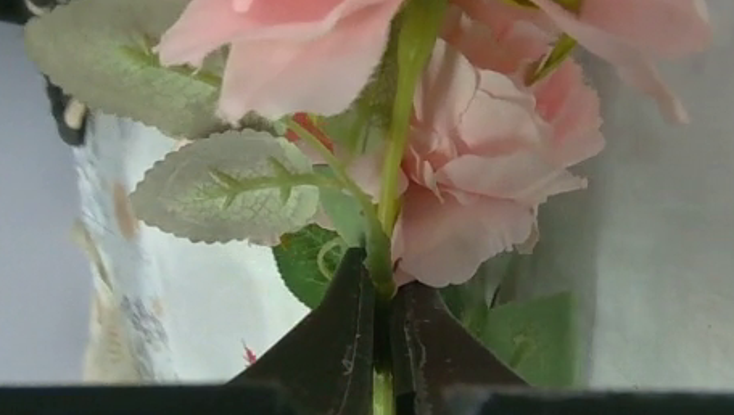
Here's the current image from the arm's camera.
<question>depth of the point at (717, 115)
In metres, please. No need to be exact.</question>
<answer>0.15 metres</answer>
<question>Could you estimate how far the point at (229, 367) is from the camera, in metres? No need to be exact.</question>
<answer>0.41 metres</answer>
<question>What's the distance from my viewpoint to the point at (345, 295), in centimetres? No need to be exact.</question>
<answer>11 centimetres</answer>
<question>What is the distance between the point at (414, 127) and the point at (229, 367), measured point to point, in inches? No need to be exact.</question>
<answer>13 inches</answer>
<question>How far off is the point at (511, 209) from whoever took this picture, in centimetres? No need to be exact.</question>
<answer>12 centimetres</answer>
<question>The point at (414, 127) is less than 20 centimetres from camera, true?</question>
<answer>yes</answer>
